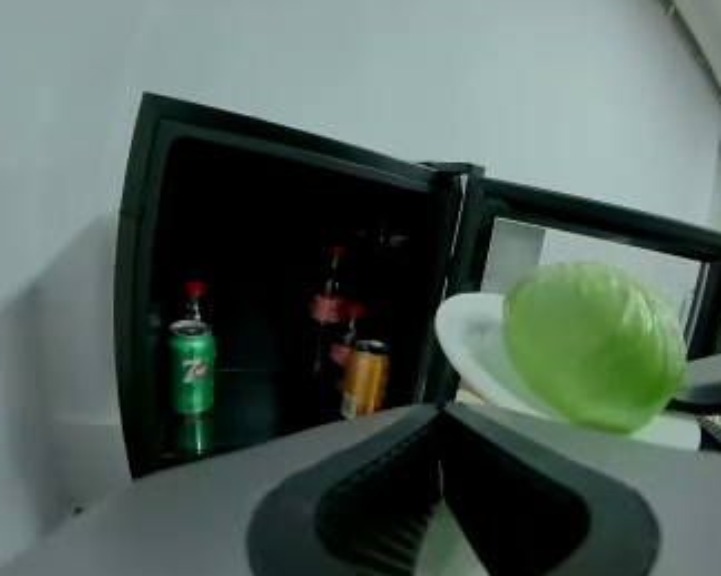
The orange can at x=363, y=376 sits 49.8 cm from the camera.
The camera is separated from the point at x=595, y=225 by 35.9 cm.
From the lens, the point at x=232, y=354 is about 57.8 cm away.
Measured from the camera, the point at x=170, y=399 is 45.8 cm away.
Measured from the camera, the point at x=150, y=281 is 33.3 cm away.
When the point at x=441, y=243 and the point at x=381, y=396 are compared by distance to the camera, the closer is the point at x=441, y=243.
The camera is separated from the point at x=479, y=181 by 38.7 cm.
